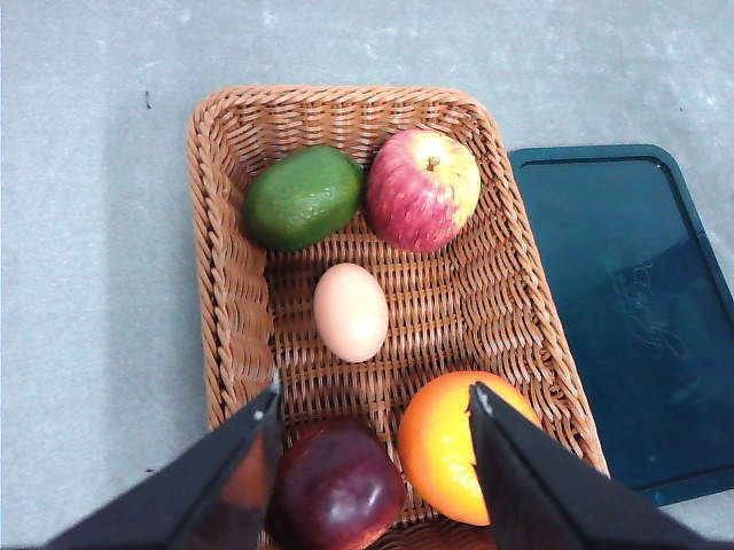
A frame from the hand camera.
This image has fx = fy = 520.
### What is the depth value of point (39, 258)? Roughly is fine.
32 centimeters

### Which has the larger depth value, point (442, 69) or point (648, 339)?
point (442, 69)

### how far between point (39, 258) and point (442, 69)
Roughly is fine.
34 centimeters

### Taking point (192, 279) as the closer one, how much farther is point (677, 335)? Roughly is fine.
6 centimeters

### Estimate depth: point (655, 207). Roughly is fine.
43 centimeters

### What's the straight distance from point (192, 279) over to point (655, 207)? Roughly is fine.
37 centimeters

### How far away from the viewer does point (557, 201) sit? Roughly is fine.
42 centimeters

